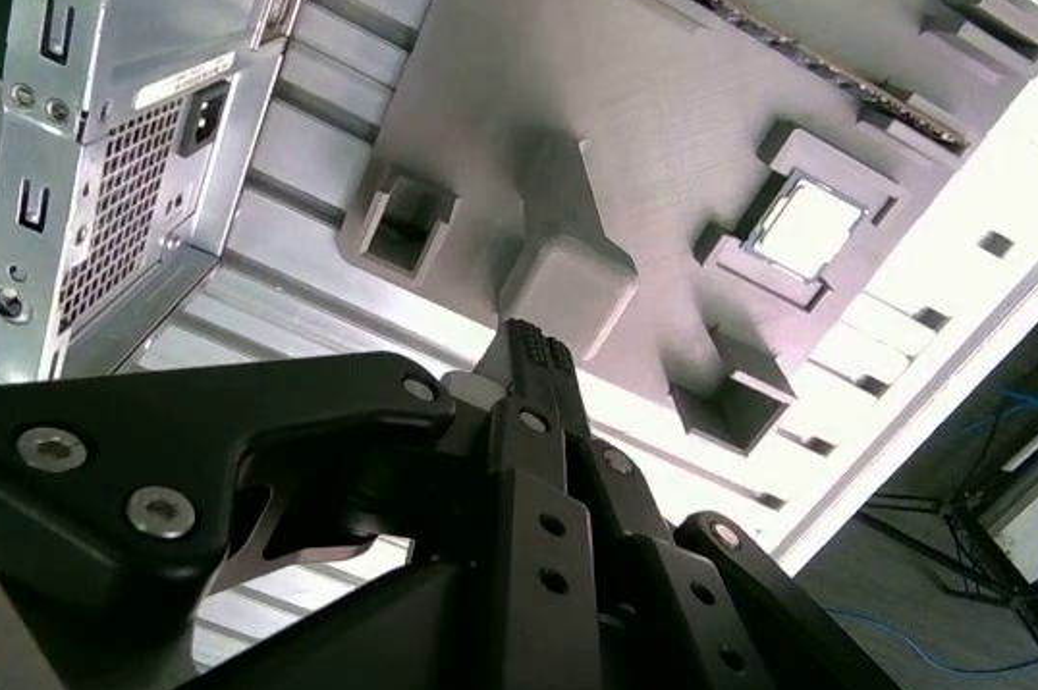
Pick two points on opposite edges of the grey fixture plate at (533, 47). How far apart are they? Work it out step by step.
Physical size ≈ 21.6 cm
Edges: (405, 70), (864, 282)
Size in the image = √((864 - 405)² + (282 - 70)²) = 506 px
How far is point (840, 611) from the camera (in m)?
1.58
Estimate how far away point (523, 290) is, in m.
0.20
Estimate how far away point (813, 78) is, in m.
0.29
